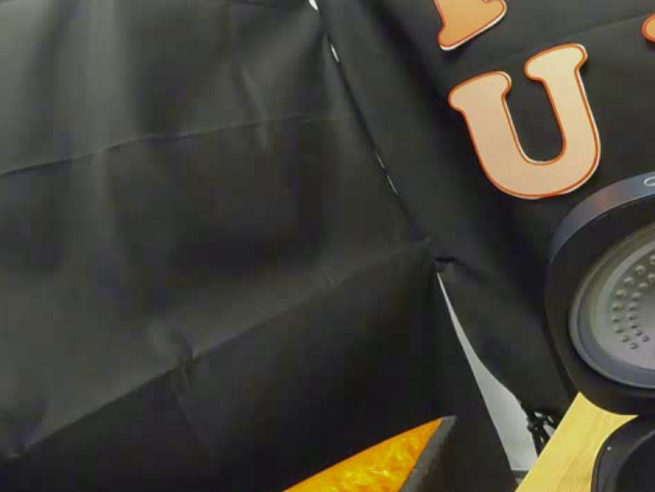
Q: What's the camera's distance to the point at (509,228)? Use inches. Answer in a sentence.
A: The camera is 37.6 inches from the point at (509,228).
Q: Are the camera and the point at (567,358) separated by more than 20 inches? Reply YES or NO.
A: NO.
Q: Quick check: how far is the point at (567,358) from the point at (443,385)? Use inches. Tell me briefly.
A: Just about 30.9 inches.
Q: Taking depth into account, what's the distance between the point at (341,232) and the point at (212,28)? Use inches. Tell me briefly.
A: Just about 24.0 inches.
